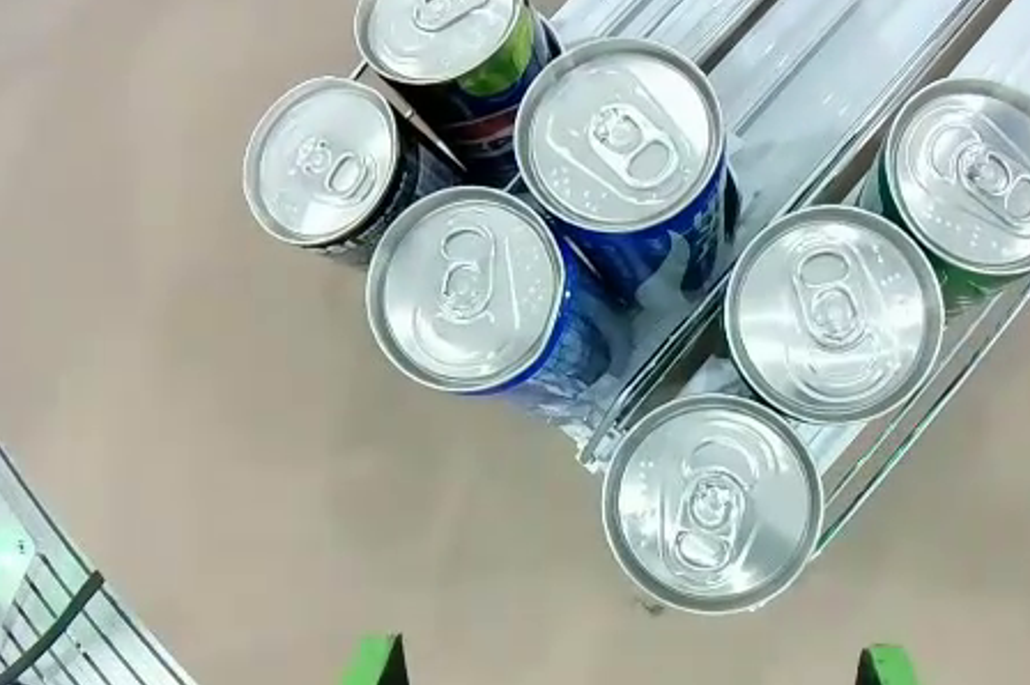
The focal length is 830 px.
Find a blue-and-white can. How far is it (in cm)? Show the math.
Position in the image: (621, 132)
Opposite edges: (520, 171), (725, 171)
Size in pixels = 725 - 520 = 205 px
Real size: about 5.0 cm
Depth = focal length * real size / size in pixels = 830 * 5.0 / 205 = 20.2 cm
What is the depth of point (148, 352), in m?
0.371
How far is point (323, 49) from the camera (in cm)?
35.8
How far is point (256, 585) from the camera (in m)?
0.362
